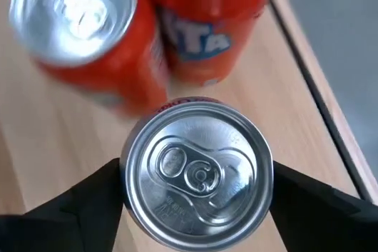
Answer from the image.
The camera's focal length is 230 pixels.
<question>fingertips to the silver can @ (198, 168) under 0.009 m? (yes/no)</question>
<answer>No.</answer>
